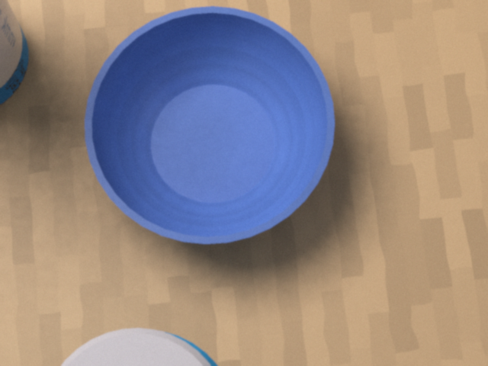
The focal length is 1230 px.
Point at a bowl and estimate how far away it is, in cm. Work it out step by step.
Position in the image: (209, 125)
Edge pixels: (123, 211), (296, 38)
Span in the image = √((296 − 123)² + (211 − 38)²) = 245 px
Real span ≈ 10.2 cm
Depth = focal length × real span / span in the image = 1230 × 10.2 / 245 = 51.2 cm
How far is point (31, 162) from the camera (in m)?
0.54
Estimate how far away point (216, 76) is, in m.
0.54
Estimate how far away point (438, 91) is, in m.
0.54
